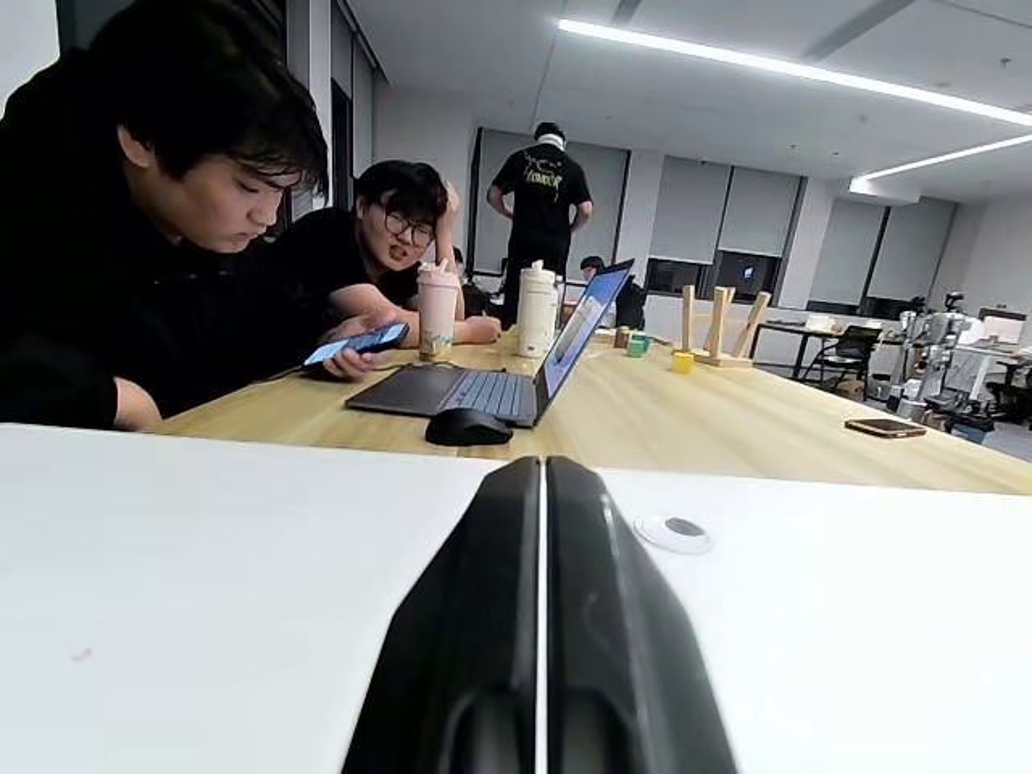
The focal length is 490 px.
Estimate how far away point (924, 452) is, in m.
0.676
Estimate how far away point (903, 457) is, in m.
0.636
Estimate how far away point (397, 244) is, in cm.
99.8
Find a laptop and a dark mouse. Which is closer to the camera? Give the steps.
Laptop: pixel (421, 391), depth ~ 67.9 cm
Dark mouse: pixel (457, 426), depth ~ 50.2 cm
Compare the depths: 50.2 < 67.9
Closer: dark mouse
